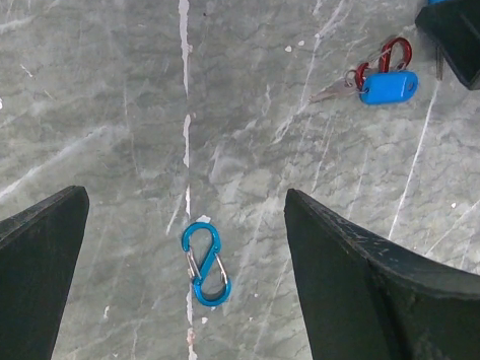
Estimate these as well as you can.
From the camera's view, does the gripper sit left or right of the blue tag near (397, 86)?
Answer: left
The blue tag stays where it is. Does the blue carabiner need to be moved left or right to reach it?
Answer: right
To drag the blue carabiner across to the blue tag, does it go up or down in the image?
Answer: up
